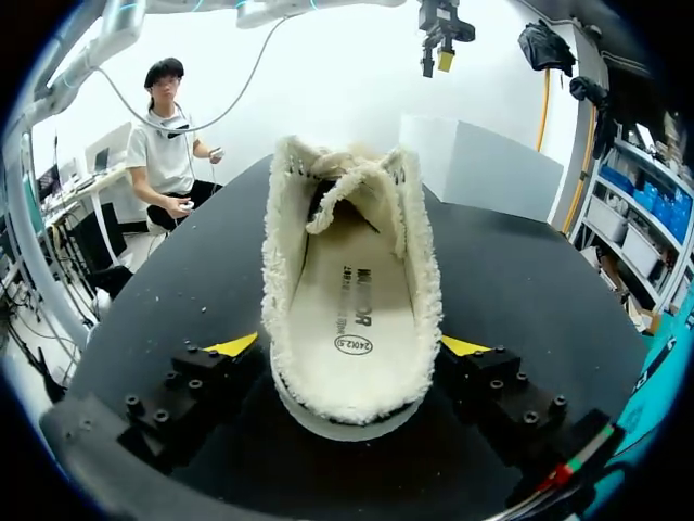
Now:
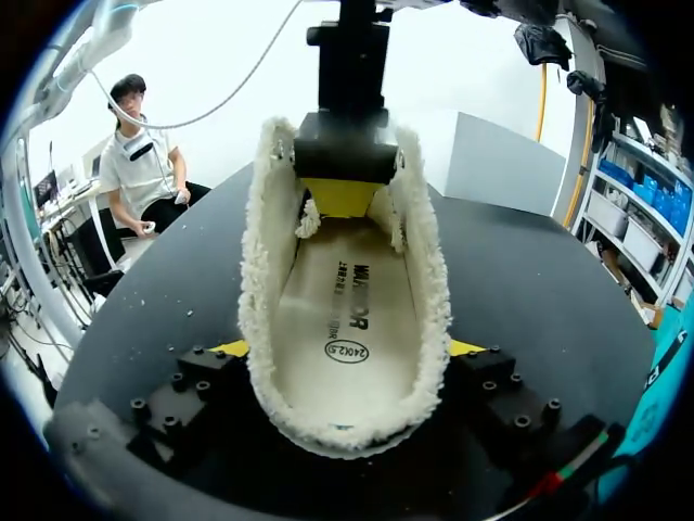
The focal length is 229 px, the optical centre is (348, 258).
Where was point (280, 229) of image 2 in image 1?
[294, 237]
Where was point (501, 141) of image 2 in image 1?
[500, 149]
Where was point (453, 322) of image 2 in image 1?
[444, 319]
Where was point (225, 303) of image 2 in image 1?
[238, 302]
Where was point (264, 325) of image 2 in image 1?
[284, 322]
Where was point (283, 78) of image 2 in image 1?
[287, 79]
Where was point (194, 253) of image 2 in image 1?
[206, 253]
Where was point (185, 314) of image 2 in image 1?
[200, 310]
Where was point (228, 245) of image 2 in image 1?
[238, 246]
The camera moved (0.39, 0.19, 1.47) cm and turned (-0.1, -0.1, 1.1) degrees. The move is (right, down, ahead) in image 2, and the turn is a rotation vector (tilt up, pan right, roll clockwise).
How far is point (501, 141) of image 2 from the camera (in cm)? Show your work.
Match in image 1: (500, 149)
Lens distortion: too large to triangulate
Estimated depth: about 26.7 cm
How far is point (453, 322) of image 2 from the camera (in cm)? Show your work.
Match in image 1: (444, 319)
Lens distortion: too large to triangulate
Estimated depth: about 13.1 cm
